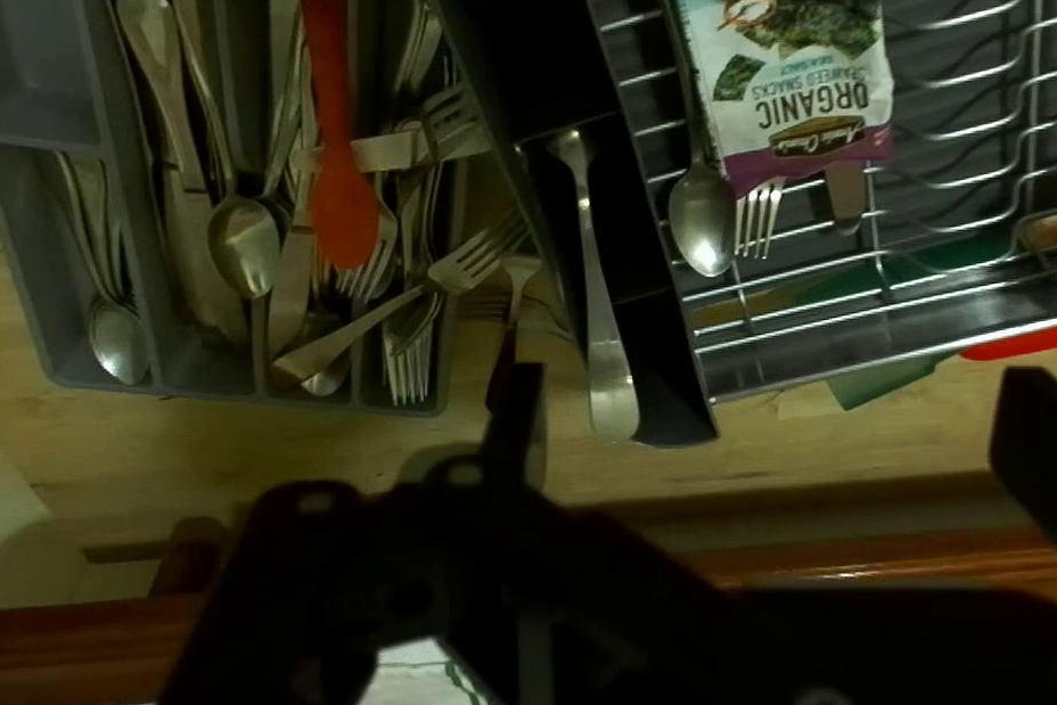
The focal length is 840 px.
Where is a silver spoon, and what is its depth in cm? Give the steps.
Location: (114, 331)
Edge pixels: (109, 302), (125, 384)
Span in pixels = √((125 − 109)² + (384 − 302)²) = 84 px
True span ≈ 5.6 cm
Depth = focal length × true span ÷ span in pixels = 840 × 5.6 ÷ 84 = 56.0 cm
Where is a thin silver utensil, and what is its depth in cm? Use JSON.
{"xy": [609, 375], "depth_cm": 39.0}
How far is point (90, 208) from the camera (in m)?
0.497
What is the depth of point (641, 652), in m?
0.078
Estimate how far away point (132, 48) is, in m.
0.425
